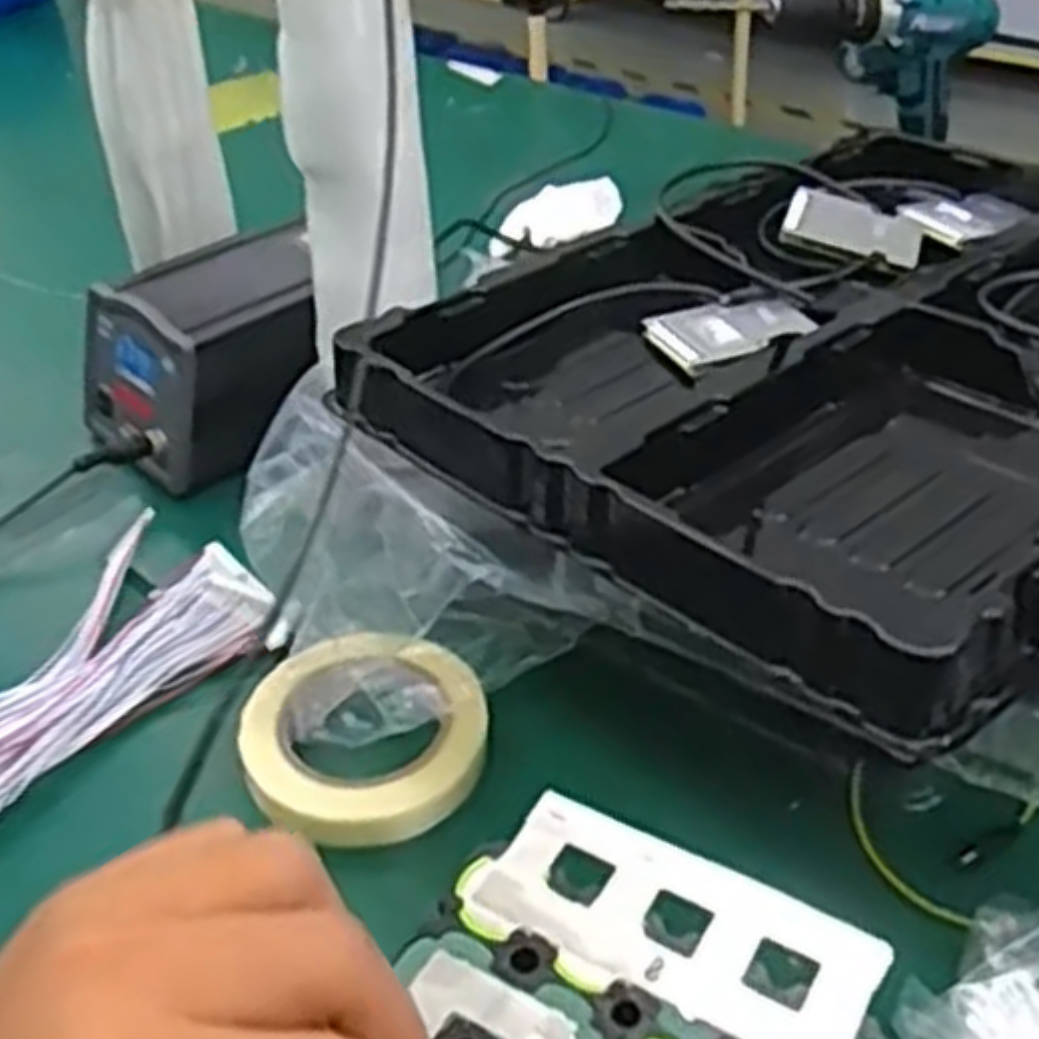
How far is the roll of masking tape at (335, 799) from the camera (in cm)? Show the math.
Opposite edges: (236, 740), (487, 740)
Real size ≈ 12.4 cm
Size in pixels = 487 - 236 = 251 px
Focal length ≈ 1330 px
Depth = focal length * real size / size in pixels = 1330 * 12.4 / 251 = 65.7 cm
